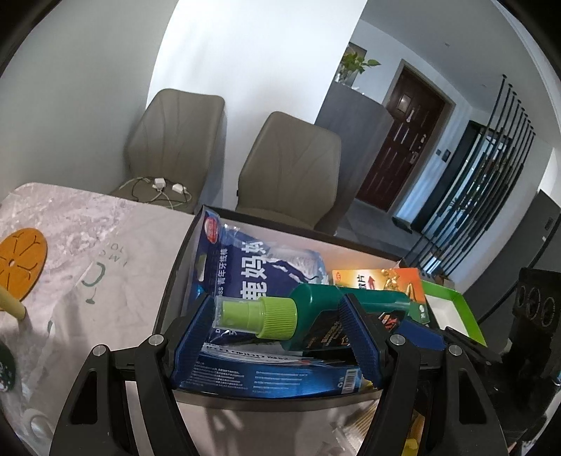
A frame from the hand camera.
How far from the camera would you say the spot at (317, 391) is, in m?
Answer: about 0.124 m
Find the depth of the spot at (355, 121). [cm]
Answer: about 99.9 cm
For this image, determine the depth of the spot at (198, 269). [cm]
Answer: about 17.2 cm
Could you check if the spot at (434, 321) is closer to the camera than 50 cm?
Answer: yes
